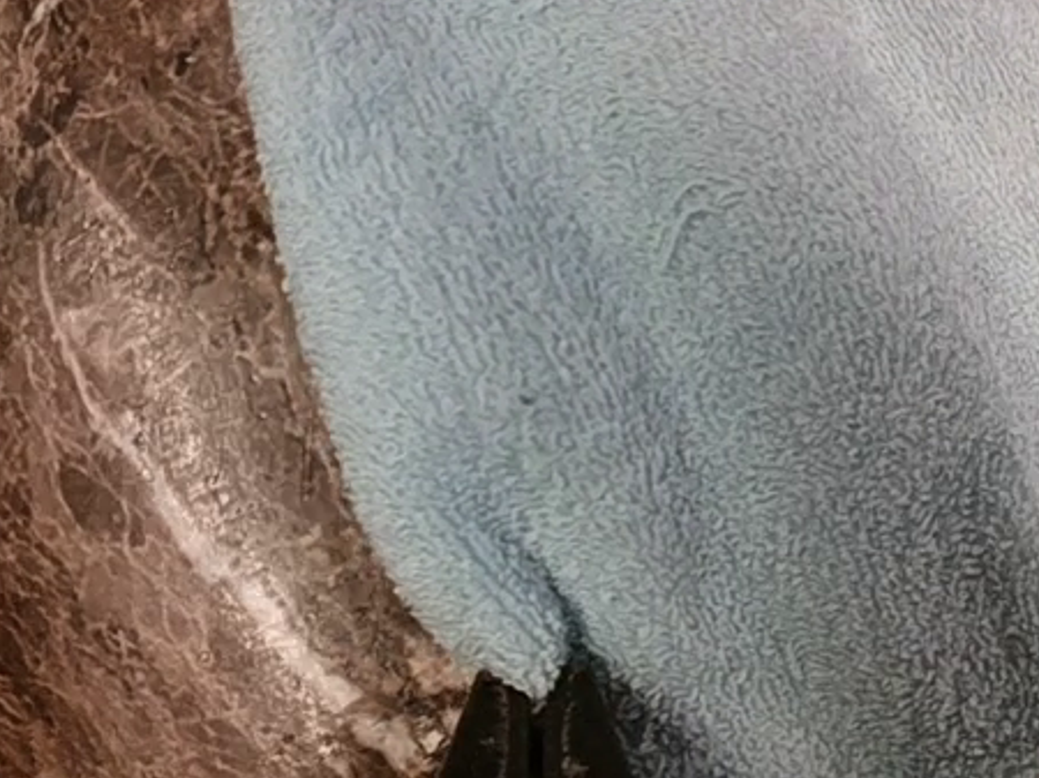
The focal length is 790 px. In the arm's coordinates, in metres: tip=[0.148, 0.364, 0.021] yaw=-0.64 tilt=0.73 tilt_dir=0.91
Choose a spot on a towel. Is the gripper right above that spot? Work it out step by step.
Towel: pixel (786, 227)
Where the gripper would land: (533, 701)
Offset right in the image ≈ 0.037 m
Offset up in the image ≈ 0.065 m
Image right, in the arm's axes = (cos(yaw), sin(yaw)) = (cos(-0.64), sin(-0.64)) = (0.802, -0.597)
Image up, in the arm's axes = (-sin(yaw), cos(yaw)) = (0.597, 0.802)
Move = offset right × image right + offset up × image up = 0.037 × (0.802, -0.597) + 0.065 × (0.597, 0.802) = (0.068, 0.030) m
Target = tip + move = (0.148, 0.364) + (0.068, 0.030) = (0.216, 0.394) m
Length of the move = √(0.068² + 0.030²) = 0.074 m
Lined up (within 0.02 m)? 0.074 ≥ 0.02, so no
